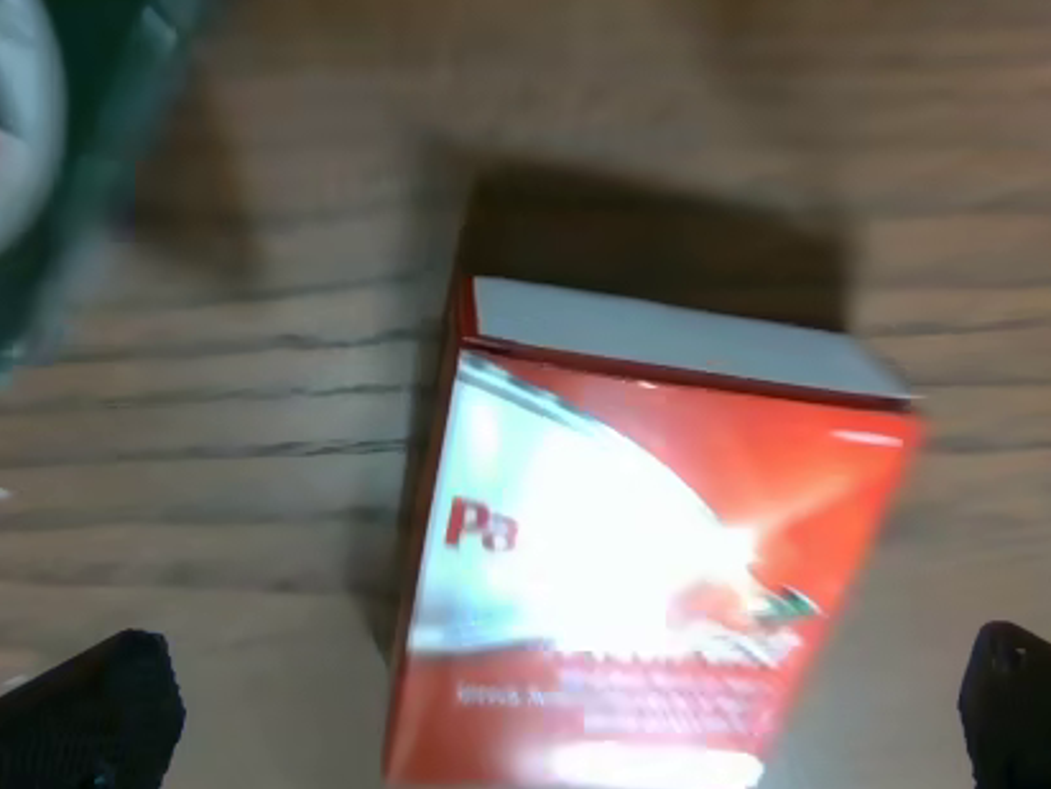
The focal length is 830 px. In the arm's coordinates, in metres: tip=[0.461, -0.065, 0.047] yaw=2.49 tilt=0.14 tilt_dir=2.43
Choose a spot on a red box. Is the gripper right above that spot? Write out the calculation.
Red box: pixel (633, 557)
Going straight down, the gripper lands at: (515, 516)
Gap right in the picture ≈ 0.019 m
Gap up in the picture ≈ -0.010 m
Picture right, in the arm's axes = (cos(yaw), sin(yaw)) = (cos(2.49), sin(2.49)) = (-0.795, 0.606)
Picture up, in the arm's axes = (-sin(yaw), cos(yaw)) = (-0.606, -0.795)
Move = gap right · picture right + gap up · picture up = 0.019 · (-0.795, 0.606) + (-0.010) · (-0.606, -0.795) = (-0.009, 0.019) m
New position = tip + move = (0.461, -0.065) + (-0.009, 0.019) = (0.452, -0.046) m
Length of the move = √((-0.009)² + 0.019²) = 0.021 m
Lined up (within 0.02 m)? 0.021 ≥ 0.02, so no
